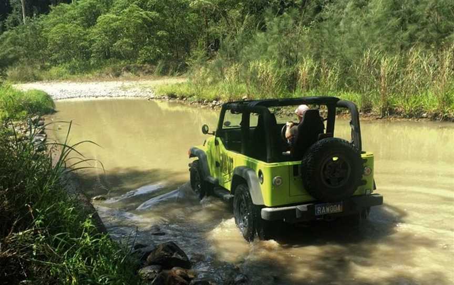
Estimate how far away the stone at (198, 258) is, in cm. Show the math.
Opposite edges: (190, 258), (205, 258)
Physical size: about 16.9 cm
Size in pixels = 205 - 190 = 15 px
Focal length: about 450 px
Distance = focal length * physical size / size in pixels = 450 * 16.9 / 15 = 507.0 cm
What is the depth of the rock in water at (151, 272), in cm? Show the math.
Opposite edges: (139, 270), (162, 270)
Physical size: about 21.2 cm
Size in pixels = 162 - 139 = 23 px
Distance = focal length * physical size / size in pixels = 450 * 21.2 / 23 = 414.8 cm
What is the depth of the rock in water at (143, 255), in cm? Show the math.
Opposite edges: (153, 245), (141, 263)
Physical size: about 22.0 cm
Size in pixels = sqrt((153 - 141)^2 + (263 - 245)^2) = 22 px
Distance = focal length * physical size / size in pixels = 450 * 22.0 / 22 = 450.0 cm
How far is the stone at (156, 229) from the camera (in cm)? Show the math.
Opposite edges: (150, 232), (165, 232)
Physical size: about 20.4 cm
Size in pixels = 165 - 150 = 15 px
Distance = focal length * physical size / size in pixels = 450 * 20.4 / 15 = 612.0 cm
